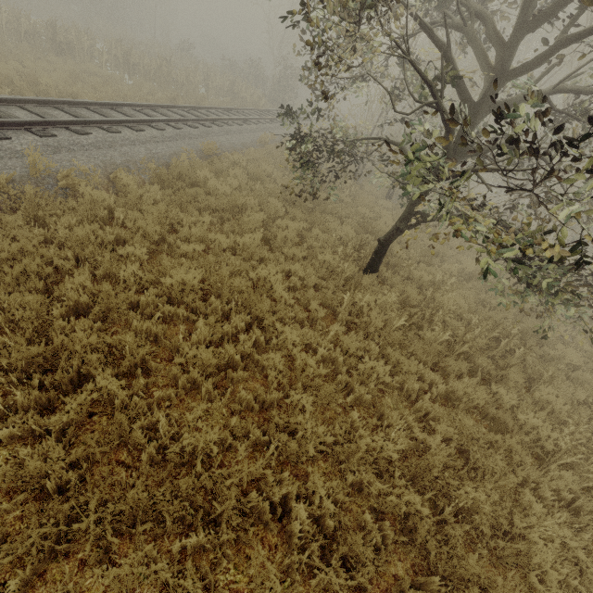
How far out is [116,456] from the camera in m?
3.28

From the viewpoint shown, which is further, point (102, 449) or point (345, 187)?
point (345, 187)

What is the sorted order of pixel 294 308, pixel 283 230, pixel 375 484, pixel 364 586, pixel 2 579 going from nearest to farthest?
pixel 2 579
pixel 364 586
pixel 375 484
pixel 294 308
pixel 283 230

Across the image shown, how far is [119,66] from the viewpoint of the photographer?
19844mm

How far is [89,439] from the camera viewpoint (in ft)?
9.74

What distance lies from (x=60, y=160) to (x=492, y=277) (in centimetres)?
1346

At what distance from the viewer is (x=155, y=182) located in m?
7.90

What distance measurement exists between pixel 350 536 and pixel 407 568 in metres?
0.93

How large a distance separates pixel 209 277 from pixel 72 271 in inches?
87.5

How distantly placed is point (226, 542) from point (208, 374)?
6.72 feet

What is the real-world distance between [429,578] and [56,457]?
395 centimetres

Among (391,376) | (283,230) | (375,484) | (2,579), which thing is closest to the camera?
(2,579)

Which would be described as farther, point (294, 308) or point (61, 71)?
point (61, 71)

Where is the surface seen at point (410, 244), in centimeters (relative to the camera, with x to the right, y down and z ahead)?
(421, -193, 1091)

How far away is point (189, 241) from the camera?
6.87m

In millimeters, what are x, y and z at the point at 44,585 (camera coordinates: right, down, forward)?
(-2075, 2380, 2445)

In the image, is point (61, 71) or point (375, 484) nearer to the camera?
point (375, 484)

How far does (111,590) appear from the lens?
254 centimetres

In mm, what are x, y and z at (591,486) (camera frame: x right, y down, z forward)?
(4910, 3168, 4934)

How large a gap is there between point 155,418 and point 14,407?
141cm

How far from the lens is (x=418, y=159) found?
3811 mm

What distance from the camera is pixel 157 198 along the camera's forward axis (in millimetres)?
7496

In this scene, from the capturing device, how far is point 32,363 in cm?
347
